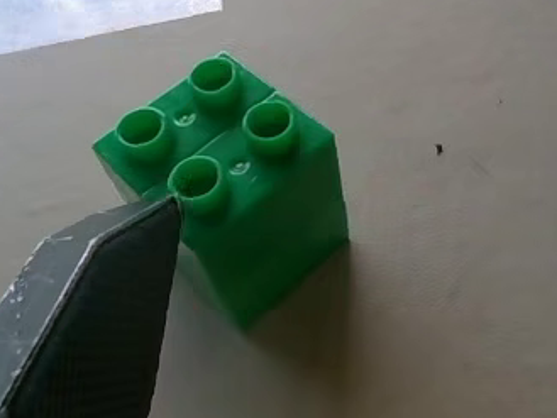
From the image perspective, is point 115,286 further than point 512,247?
No

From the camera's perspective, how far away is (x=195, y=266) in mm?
128

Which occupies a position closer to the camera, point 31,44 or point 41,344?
point 41,344

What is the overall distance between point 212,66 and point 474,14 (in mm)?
93

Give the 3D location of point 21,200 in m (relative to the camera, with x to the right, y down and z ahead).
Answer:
(-0.064, -0.002, 0.175)

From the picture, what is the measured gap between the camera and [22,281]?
0.243 ft

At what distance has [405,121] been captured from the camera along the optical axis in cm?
16.8

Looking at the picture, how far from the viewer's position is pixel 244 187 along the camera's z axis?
0.121 m

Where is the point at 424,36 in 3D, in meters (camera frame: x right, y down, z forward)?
(0.041, -0.049, 0.184)

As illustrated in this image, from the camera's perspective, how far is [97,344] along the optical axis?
2.88 inches

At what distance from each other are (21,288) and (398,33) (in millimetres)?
142

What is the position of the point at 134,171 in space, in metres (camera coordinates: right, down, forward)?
(-0.026, -0.007, 0.127)

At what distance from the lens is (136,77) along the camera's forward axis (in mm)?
197

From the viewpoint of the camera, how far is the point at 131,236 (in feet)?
0.278

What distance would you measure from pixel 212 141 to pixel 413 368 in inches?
2.33

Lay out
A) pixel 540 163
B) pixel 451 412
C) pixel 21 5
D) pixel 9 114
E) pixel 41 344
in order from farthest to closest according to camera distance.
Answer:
pixel 21 5, pixel 9 114, pixel 540 163, pixel 451 412, pixel 41 344

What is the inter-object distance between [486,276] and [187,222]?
0.064 metres

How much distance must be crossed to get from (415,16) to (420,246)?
7.8 cm

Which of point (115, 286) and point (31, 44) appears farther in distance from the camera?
point (31, 44)

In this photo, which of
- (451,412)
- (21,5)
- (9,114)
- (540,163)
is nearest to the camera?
(451,412)

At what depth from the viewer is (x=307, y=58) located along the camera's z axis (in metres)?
0.188

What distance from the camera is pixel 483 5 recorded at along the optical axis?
7.37 inches

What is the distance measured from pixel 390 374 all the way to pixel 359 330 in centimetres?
1.1
